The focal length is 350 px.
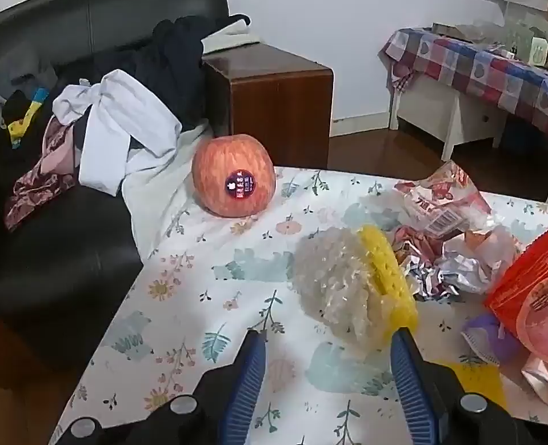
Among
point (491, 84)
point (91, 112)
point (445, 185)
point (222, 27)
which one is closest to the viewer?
point (445, 185)

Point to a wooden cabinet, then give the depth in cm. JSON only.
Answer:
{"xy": [276, 91], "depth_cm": 53.6}

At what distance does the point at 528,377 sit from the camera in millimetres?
174

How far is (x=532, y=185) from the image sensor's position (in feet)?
4.151

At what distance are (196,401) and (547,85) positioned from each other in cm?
128.0

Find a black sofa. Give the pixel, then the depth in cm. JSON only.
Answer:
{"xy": [64, 251], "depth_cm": 52.1}

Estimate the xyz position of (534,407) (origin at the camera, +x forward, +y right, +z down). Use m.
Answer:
(0.167, 0.174, 0.126)

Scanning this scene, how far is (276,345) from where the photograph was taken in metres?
0.231

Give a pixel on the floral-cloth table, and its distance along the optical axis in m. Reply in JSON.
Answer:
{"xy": [184, 297], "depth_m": 0.266}

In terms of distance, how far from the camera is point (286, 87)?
0.537 metres

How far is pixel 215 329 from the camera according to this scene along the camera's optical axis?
0.242m

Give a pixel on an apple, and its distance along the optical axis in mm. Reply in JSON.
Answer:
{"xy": [233, 177], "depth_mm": 305}

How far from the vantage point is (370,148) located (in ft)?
4.968

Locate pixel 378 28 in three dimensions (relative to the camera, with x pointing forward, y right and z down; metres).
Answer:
(1.356, 0.429, -0.877)

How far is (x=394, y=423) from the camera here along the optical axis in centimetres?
17.8

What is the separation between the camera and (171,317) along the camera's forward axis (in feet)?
0.824

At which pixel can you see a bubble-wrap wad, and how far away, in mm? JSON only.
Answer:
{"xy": [333, 280], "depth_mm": 233}

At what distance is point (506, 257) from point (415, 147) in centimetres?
144.9

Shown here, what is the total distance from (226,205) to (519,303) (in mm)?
252

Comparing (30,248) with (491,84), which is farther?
(491,84)

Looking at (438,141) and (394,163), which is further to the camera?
(438,141)

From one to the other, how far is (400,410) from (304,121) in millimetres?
492
